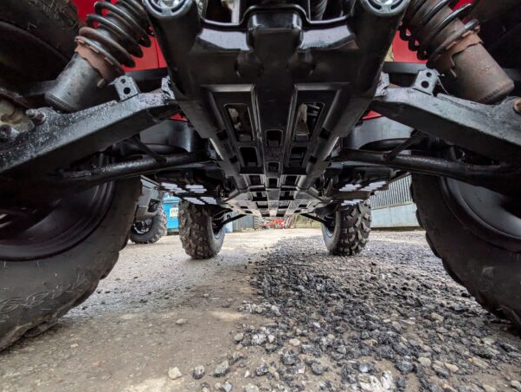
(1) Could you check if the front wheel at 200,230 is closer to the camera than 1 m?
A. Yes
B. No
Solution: B
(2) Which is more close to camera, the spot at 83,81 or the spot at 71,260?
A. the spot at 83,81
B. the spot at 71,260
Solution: A
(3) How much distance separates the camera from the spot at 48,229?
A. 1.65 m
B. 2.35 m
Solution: A
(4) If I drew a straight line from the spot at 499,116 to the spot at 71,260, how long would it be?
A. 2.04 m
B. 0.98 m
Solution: A
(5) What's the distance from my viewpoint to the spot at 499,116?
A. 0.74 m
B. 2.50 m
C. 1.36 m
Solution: C
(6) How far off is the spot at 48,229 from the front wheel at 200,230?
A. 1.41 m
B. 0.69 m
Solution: A
